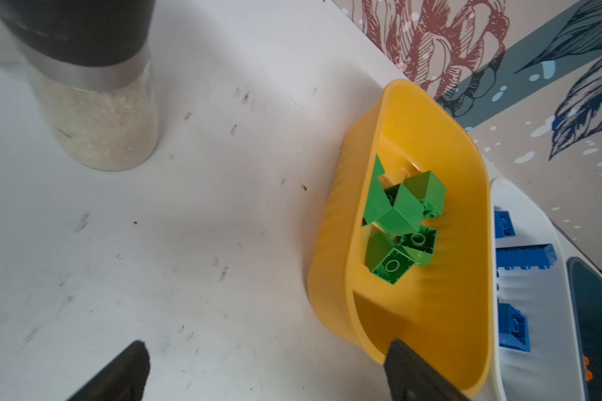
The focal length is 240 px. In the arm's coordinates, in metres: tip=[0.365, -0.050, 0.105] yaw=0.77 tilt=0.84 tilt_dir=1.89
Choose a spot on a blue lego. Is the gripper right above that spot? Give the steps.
Blue lego: at (514, 331)
Where the gripper would land: (205, 321)
Offset right in the image ≈ 0.323 m
Offset up in the image ≈ -0.026 m
Image right, in the arm's axes = (cos(yaw), sin(yaw)) = (cos(0.77), sin(0.77)) = (0.718, 0.696)
Image up, in the arm's axes = (-sin(yaw), cos(yaw)) = (-0.696, 0.718)
Move = offset right * image right + offset up * image up = 0.323 * (0.718, 0.696) + (-0.026) * (-0.696, 0.718) = (0.250, 0.206) m
New position = tip + move = (0.365, -0.050) + (0.250, 0.206) = (0.615, 0.156) m
Length of the move = sqrt(0.250^2 + 0.206^2) = 0.324 m
Lined up (within 0.02 m)? 0.324 >= 0.02, so no
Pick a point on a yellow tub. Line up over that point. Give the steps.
Yellow tub: at (434, 310)
Where the gripper would land: (205, 321)
Offset right in the image ≈ 0.226 m
Offset up in the image ≈ -0.002 m
Image right, in the arm's axes = (cos(yaw), sin(yaw)) = (cos(0.77), sin(0.77)) = (0.718, 0.696)
Image up, in the arm's axes = (-sin(yaw), cos(yaw)) = (-0.696, 0.718)
Move = offset right * image right + offset up * image up = 0.226 * (0.718, 0.696) + (-0.002) * (-0.696, 0.718) = (0.164, 0.156) m
New position = tip + move = (0.365, -0.050) + (0.164, 0.156) = (0.529, 0.106) m
Length of the move = sqrt(0.164^2 + 0.156^2) = 0.226 m
Lined up already (within 0.02 m)? 0.226 >= 0.02, so no
